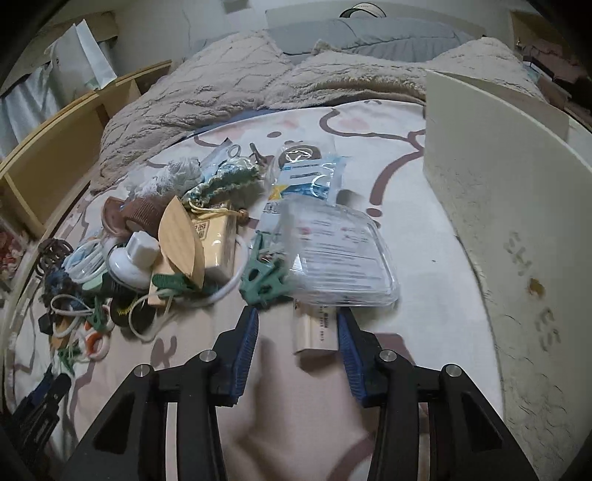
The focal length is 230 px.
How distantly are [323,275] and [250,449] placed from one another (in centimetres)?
10.8

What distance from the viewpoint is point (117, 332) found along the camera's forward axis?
15.9 centimetres

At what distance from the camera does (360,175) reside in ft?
0.72

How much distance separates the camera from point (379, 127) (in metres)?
0.28

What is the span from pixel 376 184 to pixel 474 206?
105 mm

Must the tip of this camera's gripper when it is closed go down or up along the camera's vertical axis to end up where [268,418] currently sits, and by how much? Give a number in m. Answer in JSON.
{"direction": "down", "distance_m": 0.055}

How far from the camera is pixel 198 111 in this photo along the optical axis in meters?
0.46

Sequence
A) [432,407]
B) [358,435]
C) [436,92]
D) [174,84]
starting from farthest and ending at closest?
[174,84] → [436,92] → [358,435] → [432,407]

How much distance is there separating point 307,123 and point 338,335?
1.093 feet

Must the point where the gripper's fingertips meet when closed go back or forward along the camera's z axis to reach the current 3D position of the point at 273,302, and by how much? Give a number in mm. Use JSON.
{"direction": "forward", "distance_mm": 23}

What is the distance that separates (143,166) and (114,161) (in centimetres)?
10.0

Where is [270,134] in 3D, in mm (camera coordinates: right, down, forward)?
(-45, -196, 335)

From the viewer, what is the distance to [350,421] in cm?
9.5

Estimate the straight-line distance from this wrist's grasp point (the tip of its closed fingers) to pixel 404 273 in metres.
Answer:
0.08

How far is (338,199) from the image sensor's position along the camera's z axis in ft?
0.66

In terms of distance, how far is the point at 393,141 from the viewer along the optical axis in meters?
0.26

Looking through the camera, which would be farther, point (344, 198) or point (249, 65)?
point (249, 65)

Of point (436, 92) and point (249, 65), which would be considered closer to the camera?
point (436, 92)

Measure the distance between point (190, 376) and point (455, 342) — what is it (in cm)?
13.8

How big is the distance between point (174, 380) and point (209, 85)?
0.67 m

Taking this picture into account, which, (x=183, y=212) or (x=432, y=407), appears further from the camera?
(x=183, y=212)

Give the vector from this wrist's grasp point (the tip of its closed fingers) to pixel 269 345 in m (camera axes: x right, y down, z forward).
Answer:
(-0.019, 0.020, 0.004)

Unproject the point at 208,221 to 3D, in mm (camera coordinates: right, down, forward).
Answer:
(-76, -29, 183)

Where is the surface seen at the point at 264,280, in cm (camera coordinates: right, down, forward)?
(-2.3, 1.8, 15.6)

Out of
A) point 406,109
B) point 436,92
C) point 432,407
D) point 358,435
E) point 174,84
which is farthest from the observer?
point 174,84

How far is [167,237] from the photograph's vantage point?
16.1 centimetres

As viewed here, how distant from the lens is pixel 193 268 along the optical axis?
0.463 feet
